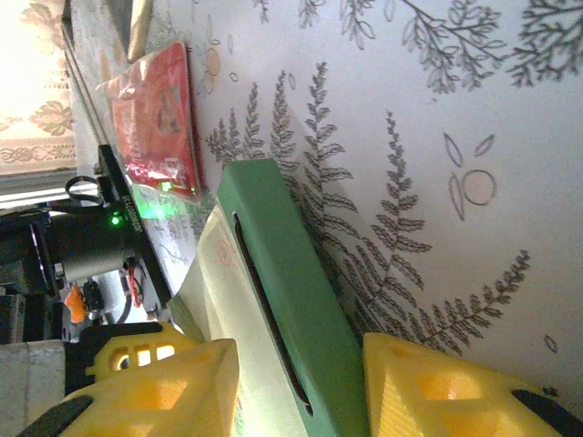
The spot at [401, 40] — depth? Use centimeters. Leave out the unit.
7.9
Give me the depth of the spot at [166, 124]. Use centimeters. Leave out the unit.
19.5
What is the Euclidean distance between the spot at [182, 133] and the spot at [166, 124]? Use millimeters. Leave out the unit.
20
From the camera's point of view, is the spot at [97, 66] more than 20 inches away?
No.
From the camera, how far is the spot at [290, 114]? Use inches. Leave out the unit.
4.6
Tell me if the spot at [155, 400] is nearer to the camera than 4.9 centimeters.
No.
